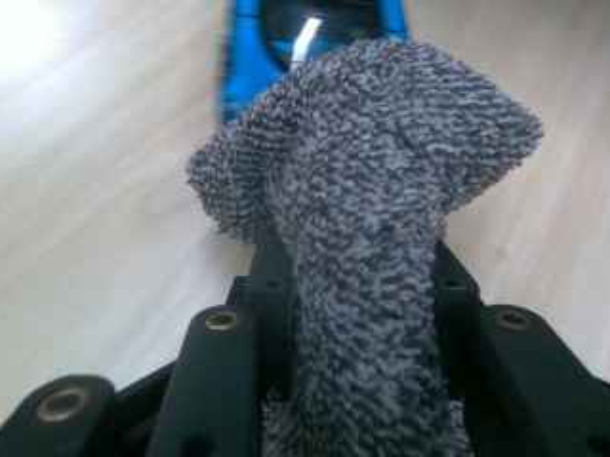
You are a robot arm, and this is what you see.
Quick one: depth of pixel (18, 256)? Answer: Its depth is about 12.1 centimeters.
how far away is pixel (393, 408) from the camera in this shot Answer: The camera is 6.1 centimeters from pixel (393, 408).
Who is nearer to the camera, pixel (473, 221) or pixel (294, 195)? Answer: Pixel (294, 195) is the nearer one.
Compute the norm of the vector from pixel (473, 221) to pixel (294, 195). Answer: Somewhere around 9.1 centimeters.
